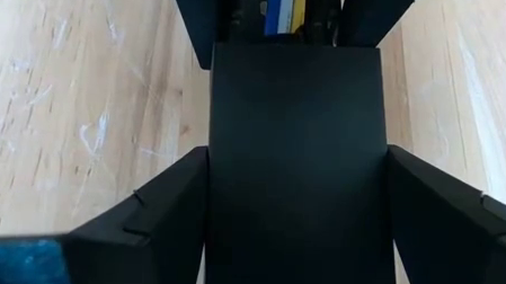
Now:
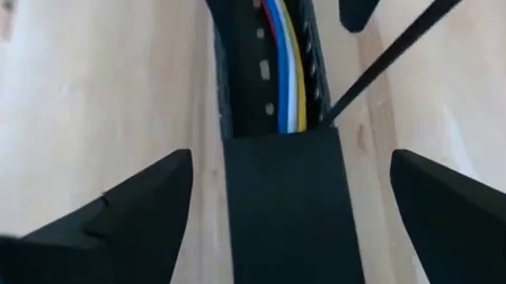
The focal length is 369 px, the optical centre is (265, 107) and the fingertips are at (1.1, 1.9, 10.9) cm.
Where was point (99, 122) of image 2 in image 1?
[37, 16]
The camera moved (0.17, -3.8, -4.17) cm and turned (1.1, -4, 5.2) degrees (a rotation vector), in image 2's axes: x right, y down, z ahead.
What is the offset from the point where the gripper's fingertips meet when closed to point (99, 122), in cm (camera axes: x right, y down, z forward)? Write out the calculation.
Match in image 1: (37, 16)
Lens distortion: small
Corrected for the turn = (37, 16) rotated by (-1.1, 4, -5.2) degrees = (65, 46)
Parallax in y = 46 − 122 = -76 px
Pixels from centre = 46 − 107 = -61 px
Depth = (focal length × move down − pixels from centre × move ahead) ÷ parallax = (369 × (-3.8) − (-61) × (-4.17)) ÷ (-76) = (-1402.2 − 254.37) ÷ (-76) = -1656.57 ÷ (-76) = 21.8 cm
Right of the camera = (x − centre x) × depth ÷ focal length = (99 − 265) × 21.8 ÷ 369 = -9.8 cm
Down from the camera = (y − centre y) × depth ÷ focal length = (122 − 107) × 21.8 ÷ 369 = 0.9 cm
Offset = (right, down, depth) − fingertips = (-9.8, 0.9, 21.8) − (1.1, 1.9, 10.9) = (-10.9, -1.0, 10.9) cm
Between the fingers? no
